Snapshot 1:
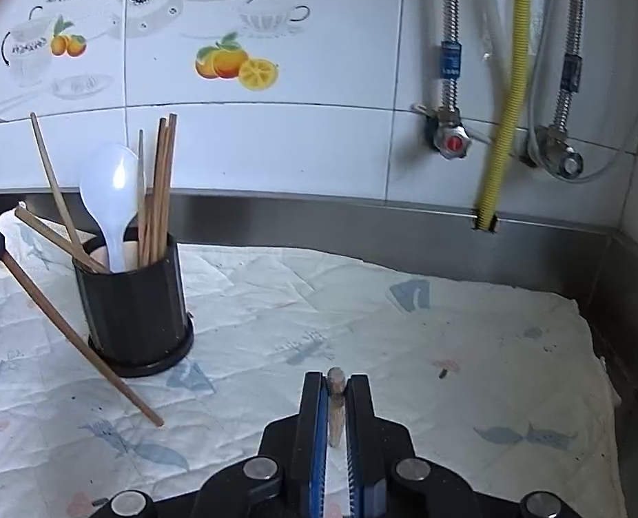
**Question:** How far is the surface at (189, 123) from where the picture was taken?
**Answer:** About 19.0 in.

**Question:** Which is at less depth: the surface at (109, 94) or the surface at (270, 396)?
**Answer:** The surface at (270, 396).

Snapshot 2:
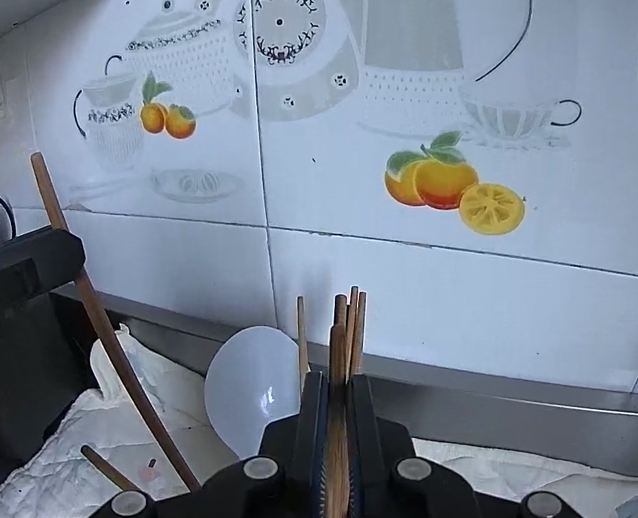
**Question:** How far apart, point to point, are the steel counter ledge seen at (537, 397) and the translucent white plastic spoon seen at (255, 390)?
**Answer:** About 8.7 in.

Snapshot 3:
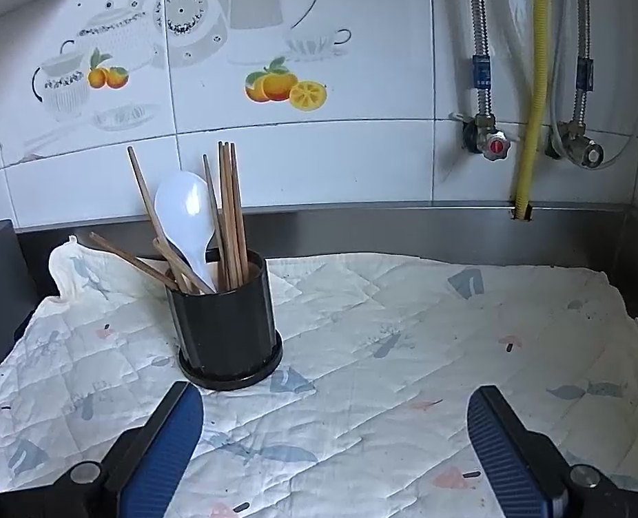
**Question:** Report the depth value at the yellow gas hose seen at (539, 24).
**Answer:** About 15.2 in.

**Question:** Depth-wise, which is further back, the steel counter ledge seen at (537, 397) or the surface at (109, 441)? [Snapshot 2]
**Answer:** The surface at (109, 441).

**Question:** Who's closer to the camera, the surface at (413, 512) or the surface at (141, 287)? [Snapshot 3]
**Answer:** The surface at (413, 512).

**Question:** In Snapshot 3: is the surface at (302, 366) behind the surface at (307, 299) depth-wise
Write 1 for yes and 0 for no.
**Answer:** 0

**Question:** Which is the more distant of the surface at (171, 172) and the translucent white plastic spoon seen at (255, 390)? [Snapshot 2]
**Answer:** The surface at (171, 172).

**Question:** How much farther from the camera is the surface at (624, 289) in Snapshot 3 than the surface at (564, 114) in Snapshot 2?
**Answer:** 11.5 in.

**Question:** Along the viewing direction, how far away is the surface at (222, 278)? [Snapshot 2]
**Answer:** About 15.6 in.

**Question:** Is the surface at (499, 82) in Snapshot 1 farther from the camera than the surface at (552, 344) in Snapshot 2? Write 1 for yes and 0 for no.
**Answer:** 1

